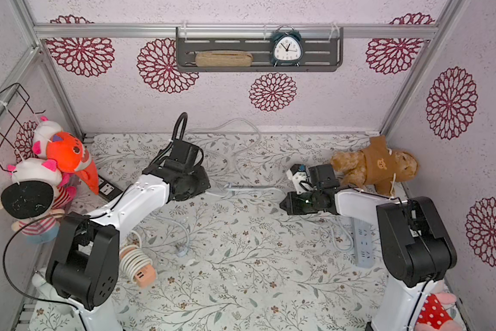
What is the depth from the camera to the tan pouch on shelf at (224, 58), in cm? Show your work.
Opposite edges: (194, 58), (253, 58)
True size ≈ 16.4 cm
Size in pixels = 253 - 194 = 59 px
Focal length ≈ 320 px
Distance = focal length * true size / size in pixels = 320 * 16.4 / 59 = 88.9 cm
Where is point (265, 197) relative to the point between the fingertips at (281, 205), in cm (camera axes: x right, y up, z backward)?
-4.3, 1.9, -5.1
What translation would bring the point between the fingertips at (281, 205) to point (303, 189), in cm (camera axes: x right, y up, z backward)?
4.6, 5.7, 8.6
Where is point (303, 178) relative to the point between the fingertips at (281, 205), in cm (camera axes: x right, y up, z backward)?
4.9, 8.6, 8.0
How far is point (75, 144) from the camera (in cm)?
92.8
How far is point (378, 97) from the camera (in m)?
1.164
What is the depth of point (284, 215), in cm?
102.0
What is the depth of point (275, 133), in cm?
125.5
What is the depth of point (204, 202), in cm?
104.8
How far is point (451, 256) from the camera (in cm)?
52.2
